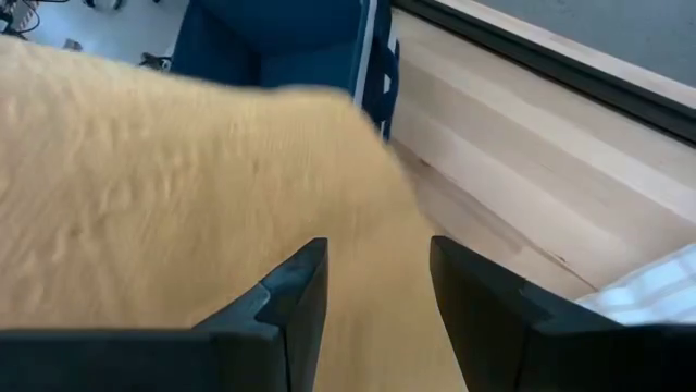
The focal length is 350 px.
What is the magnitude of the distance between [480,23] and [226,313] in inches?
17.27

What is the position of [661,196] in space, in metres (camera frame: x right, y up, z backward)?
(0.266, -0.001, -0.295)

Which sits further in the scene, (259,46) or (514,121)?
(259,46)

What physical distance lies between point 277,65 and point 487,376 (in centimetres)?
53.6

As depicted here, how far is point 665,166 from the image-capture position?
0.298 m

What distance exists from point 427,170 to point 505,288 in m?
0.339

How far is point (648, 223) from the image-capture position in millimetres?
295

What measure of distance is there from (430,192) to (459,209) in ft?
0.125

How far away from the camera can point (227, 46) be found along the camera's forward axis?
507 millimetres

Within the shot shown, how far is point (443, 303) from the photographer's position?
0.317ft

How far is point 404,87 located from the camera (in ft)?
1.450

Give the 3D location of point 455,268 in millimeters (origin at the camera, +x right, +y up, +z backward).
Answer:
(27, -18, -88)

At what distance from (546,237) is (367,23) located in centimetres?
25.8

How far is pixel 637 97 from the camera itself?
314 mm

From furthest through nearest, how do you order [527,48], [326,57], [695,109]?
[326,57]
[527,48]
[695,109]

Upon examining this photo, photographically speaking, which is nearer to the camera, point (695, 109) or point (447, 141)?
point (695, 109)

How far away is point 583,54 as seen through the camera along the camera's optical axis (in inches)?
13.51

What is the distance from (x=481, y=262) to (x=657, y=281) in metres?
0.249

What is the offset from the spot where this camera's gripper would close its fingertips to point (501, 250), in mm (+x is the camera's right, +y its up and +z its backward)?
(143, -36, -237)

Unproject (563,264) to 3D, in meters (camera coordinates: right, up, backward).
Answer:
(0.198, -0.063, -0.319)

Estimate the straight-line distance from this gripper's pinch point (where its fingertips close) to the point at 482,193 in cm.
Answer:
29.1

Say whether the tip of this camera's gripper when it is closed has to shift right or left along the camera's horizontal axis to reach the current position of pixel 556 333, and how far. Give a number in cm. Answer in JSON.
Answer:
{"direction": "right", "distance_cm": 2.3}

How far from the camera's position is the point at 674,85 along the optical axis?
304 mm

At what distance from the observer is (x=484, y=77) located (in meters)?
0.395

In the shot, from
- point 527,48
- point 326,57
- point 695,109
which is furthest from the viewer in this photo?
point 326,57

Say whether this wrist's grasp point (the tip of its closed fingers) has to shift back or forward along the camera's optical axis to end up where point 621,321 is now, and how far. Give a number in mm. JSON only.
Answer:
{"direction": "forward", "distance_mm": 143}

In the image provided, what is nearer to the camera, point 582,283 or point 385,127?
point 582,283
